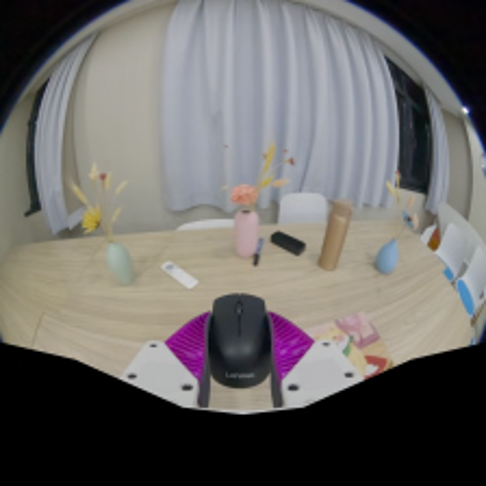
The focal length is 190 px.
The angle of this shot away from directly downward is 58 deg.
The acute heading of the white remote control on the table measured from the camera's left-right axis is 38 deg.
